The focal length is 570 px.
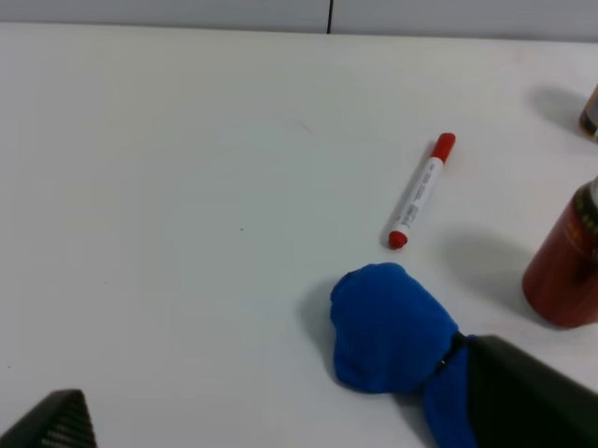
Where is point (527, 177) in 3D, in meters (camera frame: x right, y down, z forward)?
(0.226, -0.042, 0.563)

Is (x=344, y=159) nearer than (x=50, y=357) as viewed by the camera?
No

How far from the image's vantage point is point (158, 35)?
0.716m

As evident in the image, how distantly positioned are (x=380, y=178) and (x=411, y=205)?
0.046 m

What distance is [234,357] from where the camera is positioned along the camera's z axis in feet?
1.373

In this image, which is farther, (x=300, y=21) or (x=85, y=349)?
(x=300, y=21)

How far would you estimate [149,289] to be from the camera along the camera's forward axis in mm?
456

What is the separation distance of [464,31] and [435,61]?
84mm

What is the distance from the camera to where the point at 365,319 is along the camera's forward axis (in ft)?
1.299

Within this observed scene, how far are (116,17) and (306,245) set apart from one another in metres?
0.431

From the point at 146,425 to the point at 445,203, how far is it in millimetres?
322

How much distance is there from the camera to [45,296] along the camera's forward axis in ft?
1.473

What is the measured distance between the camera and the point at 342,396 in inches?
15.81

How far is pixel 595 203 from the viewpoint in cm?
38.7

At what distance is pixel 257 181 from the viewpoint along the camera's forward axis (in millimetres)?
546

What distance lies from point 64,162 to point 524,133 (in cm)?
47.2

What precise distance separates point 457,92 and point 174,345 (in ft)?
1.423

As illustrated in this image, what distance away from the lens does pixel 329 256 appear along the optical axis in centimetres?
48.7

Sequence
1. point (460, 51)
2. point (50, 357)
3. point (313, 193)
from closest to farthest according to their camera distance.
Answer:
point (50, 357) < point (313, 193) < point (460, 51)

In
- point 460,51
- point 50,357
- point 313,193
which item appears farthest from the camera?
point 460,51

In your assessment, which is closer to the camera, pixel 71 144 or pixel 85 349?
pixel 85 349

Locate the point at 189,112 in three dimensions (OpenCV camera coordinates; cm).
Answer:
(-11.7, -11.7, 61.4)

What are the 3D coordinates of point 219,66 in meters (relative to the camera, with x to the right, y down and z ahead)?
(-0.093, -0.183, 0.675)
